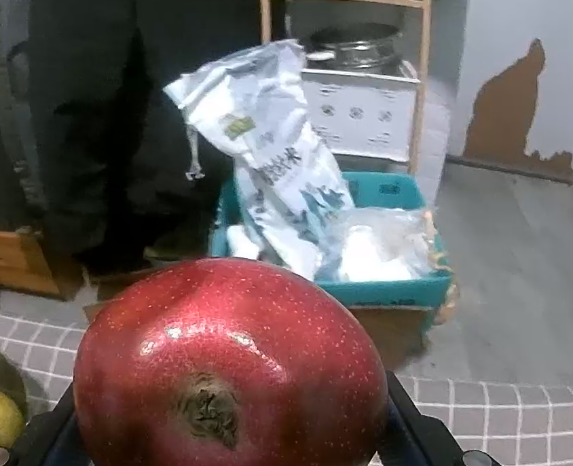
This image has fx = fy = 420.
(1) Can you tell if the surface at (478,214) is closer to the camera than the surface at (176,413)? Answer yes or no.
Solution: No
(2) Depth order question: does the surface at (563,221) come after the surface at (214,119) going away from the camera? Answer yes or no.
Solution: Yes
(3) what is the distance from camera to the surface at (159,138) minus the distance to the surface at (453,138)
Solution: Around -941 millimeters
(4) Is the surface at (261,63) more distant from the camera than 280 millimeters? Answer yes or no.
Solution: Yes
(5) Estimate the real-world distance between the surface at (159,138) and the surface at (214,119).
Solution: Around 150 millimeters
